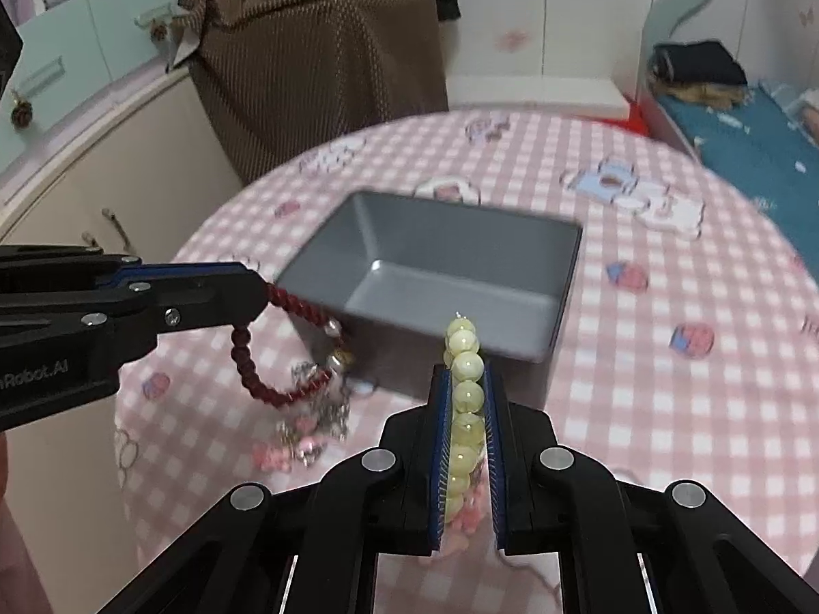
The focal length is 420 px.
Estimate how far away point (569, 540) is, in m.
0.07
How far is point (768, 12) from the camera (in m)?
1.08
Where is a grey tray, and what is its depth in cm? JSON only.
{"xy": [394, 263], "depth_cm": 30.4}
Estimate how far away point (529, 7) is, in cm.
129.5
